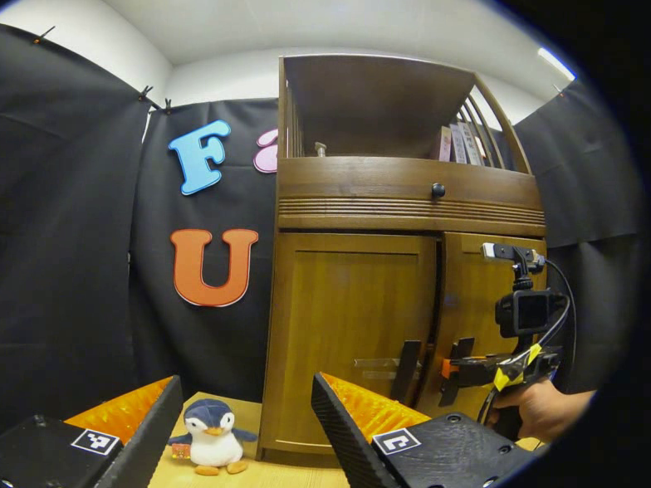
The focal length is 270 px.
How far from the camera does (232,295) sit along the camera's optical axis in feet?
2.669

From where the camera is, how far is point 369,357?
401 millimetres

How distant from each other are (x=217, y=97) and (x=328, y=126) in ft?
2.365

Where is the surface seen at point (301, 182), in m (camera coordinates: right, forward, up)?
(-0.036, 0.436, 0.118)

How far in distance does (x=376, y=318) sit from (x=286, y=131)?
43.6 cm

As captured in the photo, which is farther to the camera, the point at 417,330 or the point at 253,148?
the point at 253,148

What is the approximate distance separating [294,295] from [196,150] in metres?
0.817

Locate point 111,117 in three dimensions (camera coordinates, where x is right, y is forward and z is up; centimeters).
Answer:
(-70.2, 61.2, 54.7)

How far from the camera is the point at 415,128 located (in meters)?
0.813

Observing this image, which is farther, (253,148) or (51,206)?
(253,148)

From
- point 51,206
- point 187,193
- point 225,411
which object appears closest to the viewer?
point 225,411

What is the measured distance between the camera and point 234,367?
2.586 feet

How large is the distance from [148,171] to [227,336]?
0.755 metres

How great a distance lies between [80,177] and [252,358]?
88.7 centimetres

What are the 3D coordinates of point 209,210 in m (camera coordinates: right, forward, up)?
(-0.396, 0.854, 0.139)

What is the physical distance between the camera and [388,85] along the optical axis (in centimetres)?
63.2

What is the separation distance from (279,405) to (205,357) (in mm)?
526

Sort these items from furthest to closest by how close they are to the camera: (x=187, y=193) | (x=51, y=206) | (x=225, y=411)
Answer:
(x=187, y=193) > (x=51, y=206) > (x=225, y=411)

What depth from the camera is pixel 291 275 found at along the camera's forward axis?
0.414 metres

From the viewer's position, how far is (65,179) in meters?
0.466

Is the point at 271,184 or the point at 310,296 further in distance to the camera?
the point at 271,184

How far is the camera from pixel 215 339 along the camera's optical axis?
0.792 meters

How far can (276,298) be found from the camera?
16.18 inches
